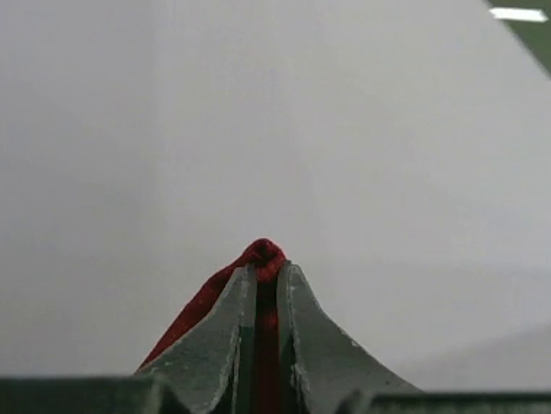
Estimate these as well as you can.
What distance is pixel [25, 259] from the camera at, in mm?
804 mm.
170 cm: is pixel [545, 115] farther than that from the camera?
No.
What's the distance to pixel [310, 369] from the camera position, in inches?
3.2 in.
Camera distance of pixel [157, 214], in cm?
81.4 cm.
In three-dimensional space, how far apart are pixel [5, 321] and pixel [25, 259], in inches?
4.2 in.
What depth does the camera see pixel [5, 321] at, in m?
0.832 m.
